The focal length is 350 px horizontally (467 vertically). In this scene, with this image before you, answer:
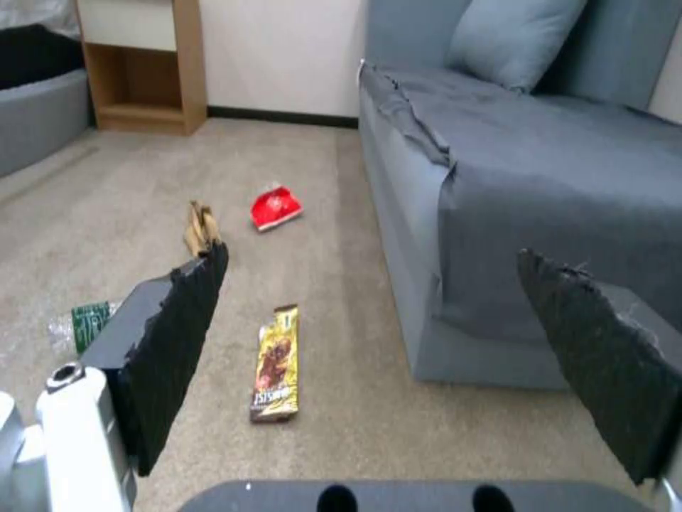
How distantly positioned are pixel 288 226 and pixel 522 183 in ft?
2.285

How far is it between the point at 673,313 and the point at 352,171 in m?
1.068

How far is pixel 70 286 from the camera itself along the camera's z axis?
2.450 feet

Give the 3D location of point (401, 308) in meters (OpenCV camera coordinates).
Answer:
(0.123, 0.080, 0.717)

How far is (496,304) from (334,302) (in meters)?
0.374

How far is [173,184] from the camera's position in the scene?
118.2 centimetres

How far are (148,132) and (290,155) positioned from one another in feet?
2.232

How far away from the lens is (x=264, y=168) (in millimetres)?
1365

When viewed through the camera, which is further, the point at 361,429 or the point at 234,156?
the point at 234,156

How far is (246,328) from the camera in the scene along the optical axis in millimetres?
697

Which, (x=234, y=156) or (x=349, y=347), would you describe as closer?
(x=349, y=347)

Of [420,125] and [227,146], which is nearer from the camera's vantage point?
[420,125]

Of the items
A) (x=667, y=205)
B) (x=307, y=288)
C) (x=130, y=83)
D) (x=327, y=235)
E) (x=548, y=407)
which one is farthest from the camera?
(x=130, y=83)

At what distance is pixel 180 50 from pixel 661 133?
165.6 centimetres

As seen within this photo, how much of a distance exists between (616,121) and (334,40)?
1.308 m

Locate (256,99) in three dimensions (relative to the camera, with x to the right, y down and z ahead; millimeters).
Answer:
(-462, -633, 1851)

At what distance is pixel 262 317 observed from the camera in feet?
2.383

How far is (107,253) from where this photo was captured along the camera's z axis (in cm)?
85.2

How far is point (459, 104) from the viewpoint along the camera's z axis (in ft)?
2.644

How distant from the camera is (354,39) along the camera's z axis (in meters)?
1.768

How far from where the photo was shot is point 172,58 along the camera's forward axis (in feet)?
5.607

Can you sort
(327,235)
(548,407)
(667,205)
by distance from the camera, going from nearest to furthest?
1. (667,205)
2. (548,407)
3. (327,235)

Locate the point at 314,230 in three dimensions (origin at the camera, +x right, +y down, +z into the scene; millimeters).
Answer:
(-82, -60, 1028)
